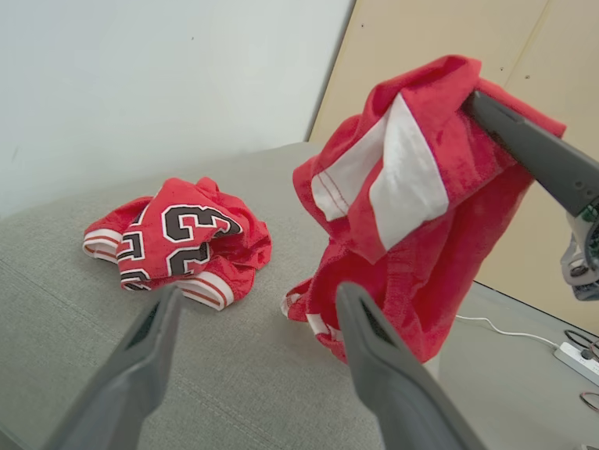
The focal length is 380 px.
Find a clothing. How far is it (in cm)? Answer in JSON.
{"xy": [184, 237], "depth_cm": 34.2}
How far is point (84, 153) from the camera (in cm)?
67.5
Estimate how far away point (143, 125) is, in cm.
76.5
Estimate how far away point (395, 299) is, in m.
0.257
